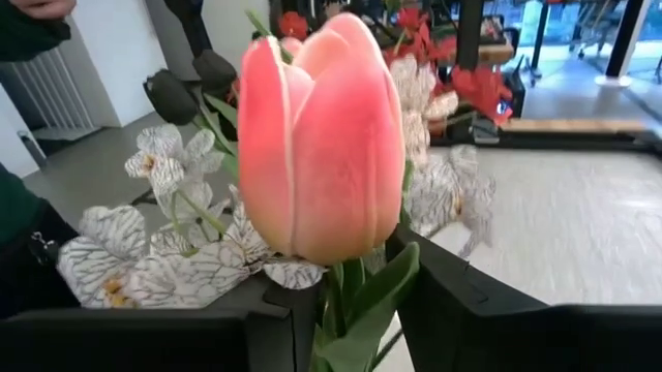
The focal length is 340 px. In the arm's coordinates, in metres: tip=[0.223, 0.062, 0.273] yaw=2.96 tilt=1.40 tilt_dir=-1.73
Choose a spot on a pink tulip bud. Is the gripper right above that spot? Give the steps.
Pink tulip bud: at (321, 140)
Where the gripper would land: (363, 241)
Error right in the picture ≈ -0.007 m
Error up in the picture ≈ -0.016 m (as if seen from straight overhead; perspective puts the point's pixel above the landing spot)
Picture right, in the arm's axes = (cos(yaw), sin(yaw)) = (cos(2.96), sin(2.96)) = (-0.984, 0.181)
Picture up, in the arm's axes = (-sin(yaw), cos(yaw)) = (-0.181, -0.984)
Move = error right * picture right + error up * picture up = -0.007 * (-0.984, 0.181) + (-0.016) * (-0.181, -0.984) = (0.010, 0.014) m
New position = tip + move = (0.223, 0.062) + (0.010, 0.014) = (0.233, 0.076) m
Length of the move = sqrt(0.010^2 + 0.014^2) = 0.017 m
Lined up (within 0.02 m)? 0.017 < 0.02, so yes
